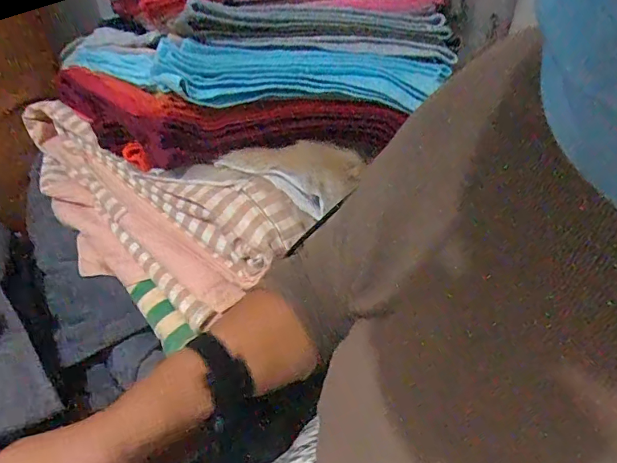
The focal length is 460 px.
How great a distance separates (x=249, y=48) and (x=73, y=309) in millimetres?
340

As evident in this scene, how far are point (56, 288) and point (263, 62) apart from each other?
341mm

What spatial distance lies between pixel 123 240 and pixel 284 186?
8.24 inches

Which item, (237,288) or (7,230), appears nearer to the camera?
(237,288)

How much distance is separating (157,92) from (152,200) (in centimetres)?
11.9

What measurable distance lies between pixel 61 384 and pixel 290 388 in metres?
0.24

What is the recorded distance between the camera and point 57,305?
50.7 centimetres

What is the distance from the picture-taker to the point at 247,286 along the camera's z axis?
0.47m

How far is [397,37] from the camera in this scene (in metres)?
0.52

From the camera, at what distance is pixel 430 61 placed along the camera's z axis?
0.52 m

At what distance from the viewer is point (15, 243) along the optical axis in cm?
52.6

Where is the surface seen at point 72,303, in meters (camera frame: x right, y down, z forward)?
(-0.261, 0.080, 0.506)

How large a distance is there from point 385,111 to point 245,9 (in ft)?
0.59

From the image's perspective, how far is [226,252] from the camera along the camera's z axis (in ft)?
1.56

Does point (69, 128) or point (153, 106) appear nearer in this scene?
point (153, 106)

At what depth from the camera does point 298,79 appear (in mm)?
471

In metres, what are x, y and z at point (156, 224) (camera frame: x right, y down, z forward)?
(-0.167, -0.007, 0.501)

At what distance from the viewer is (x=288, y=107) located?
46.5 centimetres

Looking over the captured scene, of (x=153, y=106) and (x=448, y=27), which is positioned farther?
(x=448, y=27)

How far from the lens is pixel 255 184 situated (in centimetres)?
45.8

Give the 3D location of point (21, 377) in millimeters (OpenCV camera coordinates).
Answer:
(-282, 143, 449)
